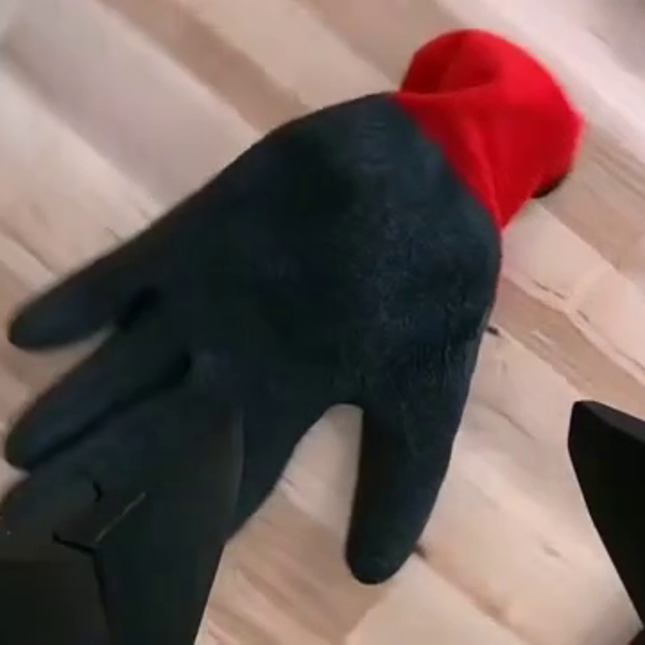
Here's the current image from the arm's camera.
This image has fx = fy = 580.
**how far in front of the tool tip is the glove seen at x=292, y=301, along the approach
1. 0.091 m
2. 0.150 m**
1.

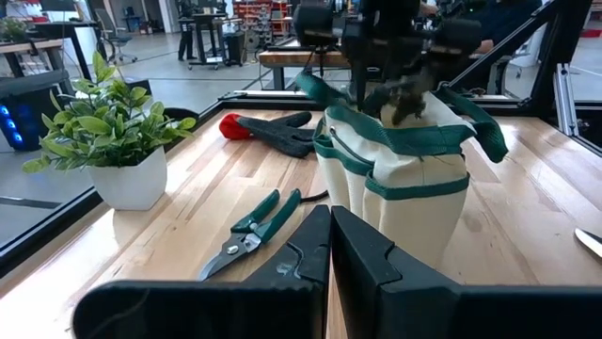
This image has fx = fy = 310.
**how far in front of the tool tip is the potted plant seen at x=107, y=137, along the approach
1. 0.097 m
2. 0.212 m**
2.

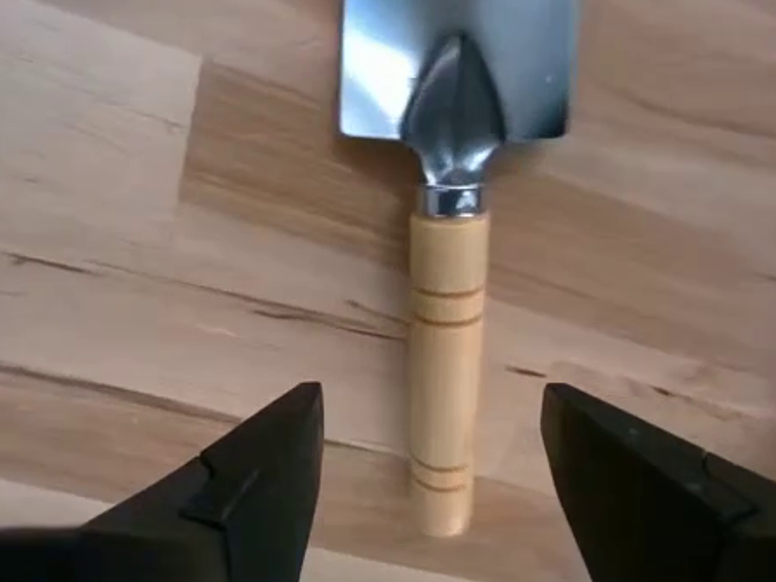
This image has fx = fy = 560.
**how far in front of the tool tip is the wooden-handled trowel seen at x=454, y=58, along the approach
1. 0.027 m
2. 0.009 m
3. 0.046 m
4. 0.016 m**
1.

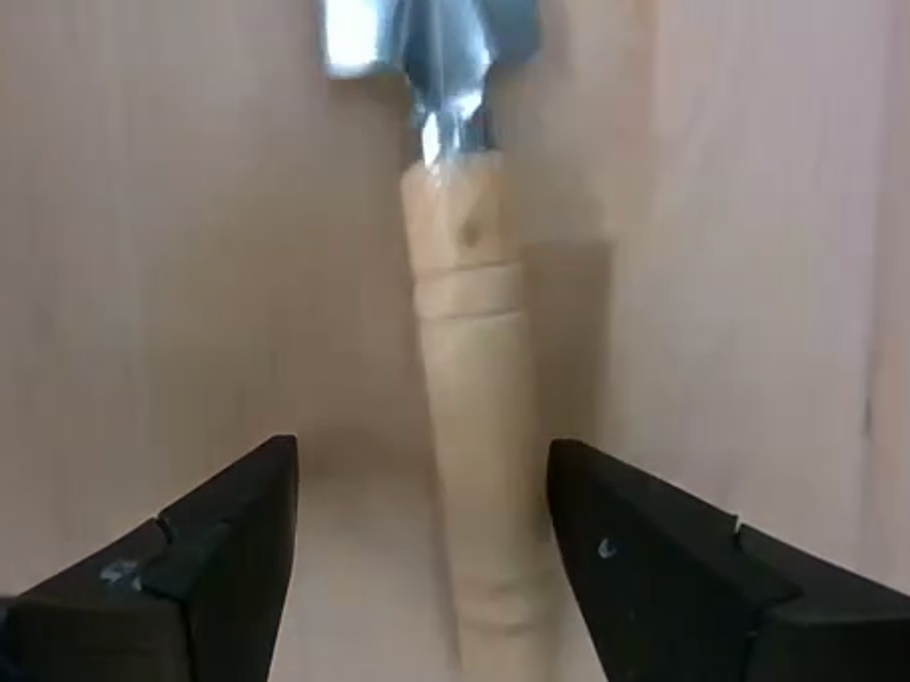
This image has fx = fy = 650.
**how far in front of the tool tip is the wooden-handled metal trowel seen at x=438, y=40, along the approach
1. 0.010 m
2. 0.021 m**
2.

